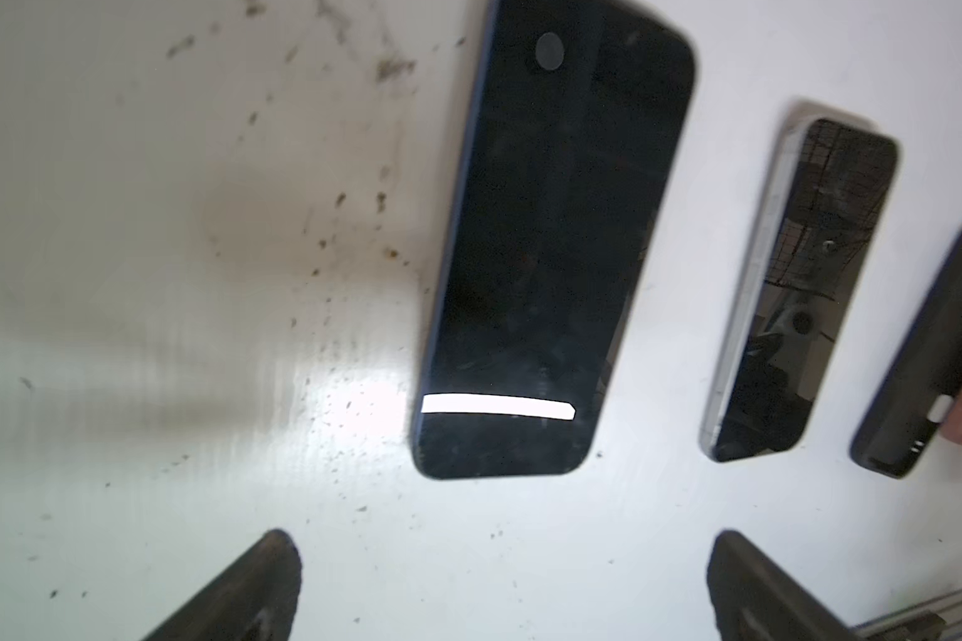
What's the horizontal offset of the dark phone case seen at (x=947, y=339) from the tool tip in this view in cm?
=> right by 28.6 centimetres
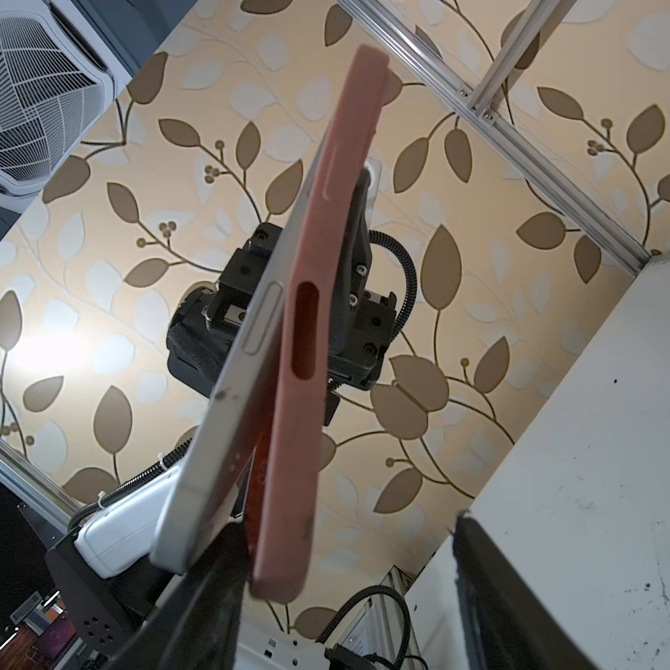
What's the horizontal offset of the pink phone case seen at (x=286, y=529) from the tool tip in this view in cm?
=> left by 1.1 centimetres
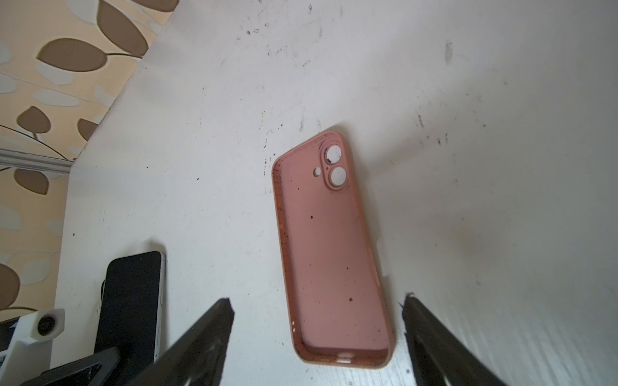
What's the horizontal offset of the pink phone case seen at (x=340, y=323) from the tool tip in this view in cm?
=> right by 1.8 centimetres
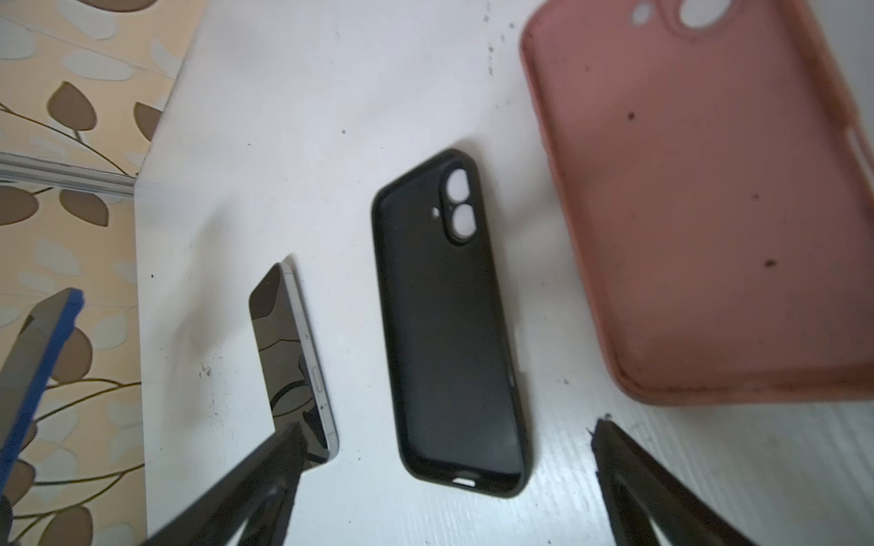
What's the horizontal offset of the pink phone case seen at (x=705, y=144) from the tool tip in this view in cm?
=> right by 8.5 centimetres
